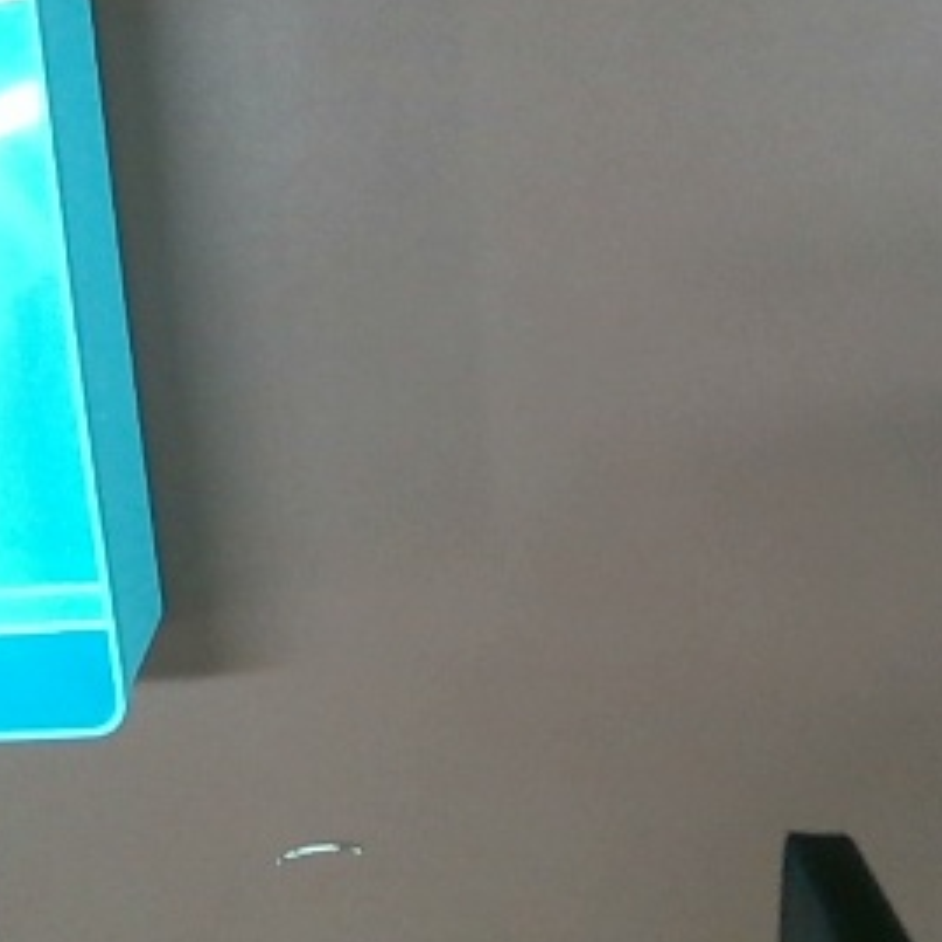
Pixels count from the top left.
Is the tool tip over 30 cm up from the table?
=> Yep.
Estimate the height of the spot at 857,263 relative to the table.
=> 0.0 cm.
